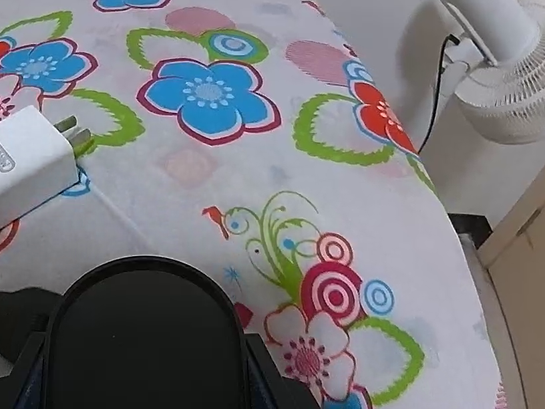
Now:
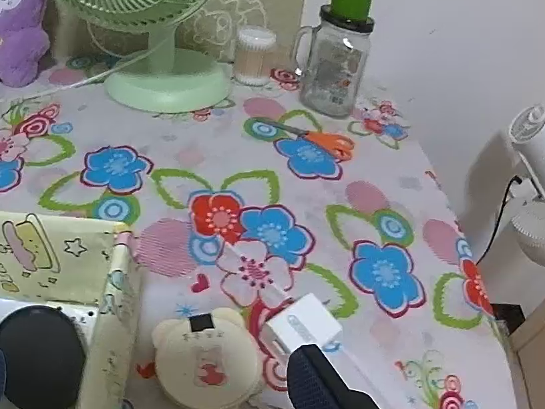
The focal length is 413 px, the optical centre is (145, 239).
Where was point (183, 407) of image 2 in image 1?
out of view
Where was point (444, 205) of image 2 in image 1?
[329, 30]
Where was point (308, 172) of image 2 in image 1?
[119, 6]
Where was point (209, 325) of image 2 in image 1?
out of view
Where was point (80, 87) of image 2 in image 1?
out of view
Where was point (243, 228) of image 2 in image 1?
out of view
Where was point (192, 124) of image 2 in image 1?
out of view
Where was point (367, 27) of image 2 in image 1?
out of view
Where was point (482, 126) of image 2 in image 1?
out of view
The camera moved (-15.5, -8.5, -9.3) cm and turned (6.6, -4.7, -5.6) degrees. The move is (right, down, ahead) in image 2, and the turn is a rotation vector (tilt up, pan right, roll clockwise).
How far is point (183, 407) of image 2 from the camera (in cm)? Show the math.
Match in image 1: out of view, so can't triangulate
Depth ~ 25.7 cm
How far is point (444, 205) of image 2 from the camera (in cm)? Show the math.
Match in image 1: (329, 30)
Lens distortion: too large to triangulate
Depth ~ 38.6 cm
